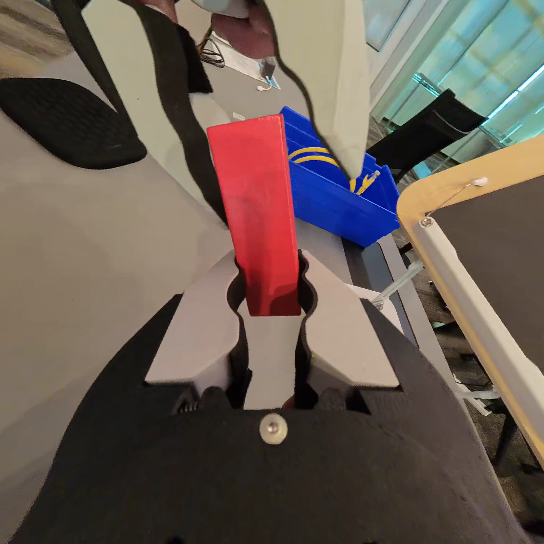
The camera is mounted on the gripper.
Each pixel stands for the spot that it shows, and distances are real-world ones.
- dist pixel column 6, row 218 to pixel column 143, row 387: 316 millimeters
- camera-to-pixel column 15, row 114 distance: 297 millimeters
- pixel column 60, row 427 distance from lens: 179 millimeters
